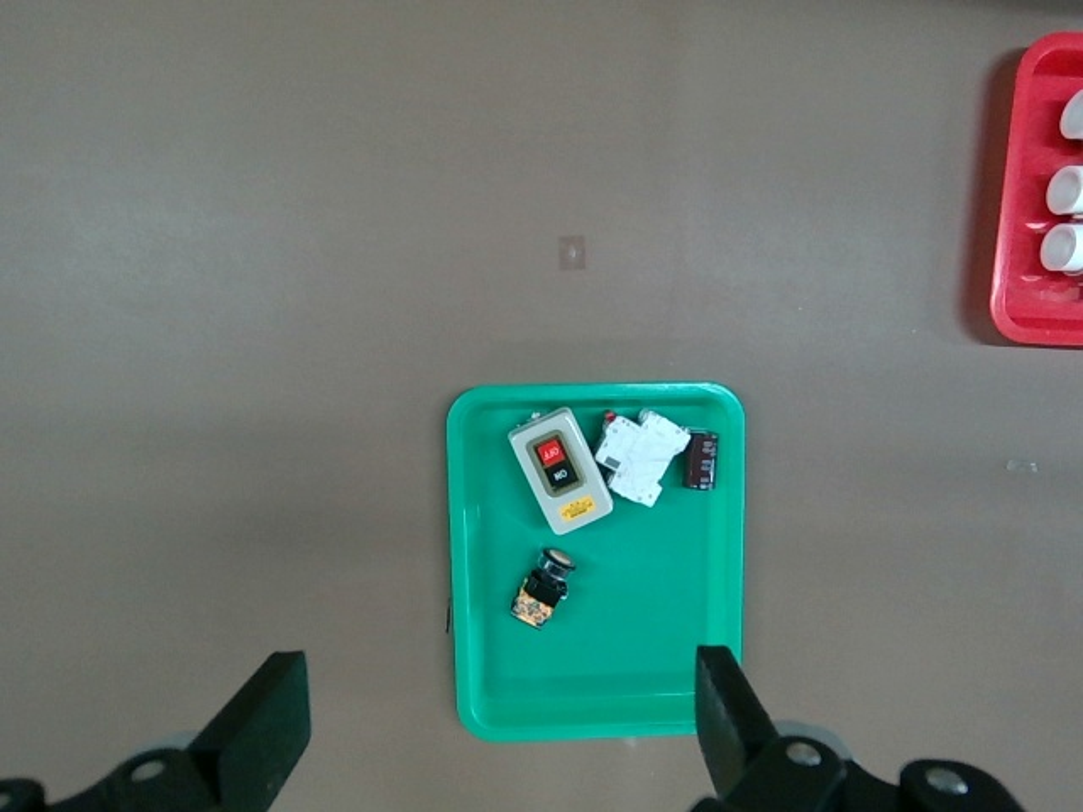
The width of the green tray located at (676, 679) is 26.6 cm.
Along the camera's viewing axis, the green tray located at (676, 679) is 63.3 cm out.
